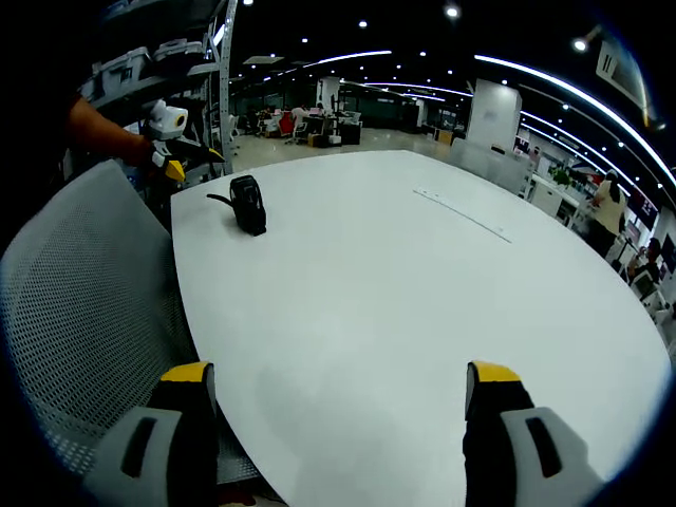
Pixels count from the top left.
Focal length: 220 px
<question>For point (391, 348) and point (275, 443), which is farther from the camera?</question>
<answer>Point (391, 348).</answer>
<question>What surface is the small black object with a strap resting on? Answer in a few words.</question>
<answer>A white tabletop</answer>
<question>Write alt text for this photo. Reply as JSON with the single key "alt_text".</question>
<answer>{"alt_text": "Wide-angle view from a gripper over a white table with a small black object on it, in a large open office with strip lights on a dark ceiling."}</answer>
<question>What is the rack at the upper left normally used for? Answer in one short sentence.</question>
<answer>It is used for storing things on shelves.</answer>
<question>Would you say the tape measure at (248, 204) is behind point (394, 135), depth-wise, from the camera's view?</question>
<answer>No.</answer>
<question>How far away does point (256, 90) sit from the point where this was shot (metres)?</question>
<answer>4.79 m.</answer>
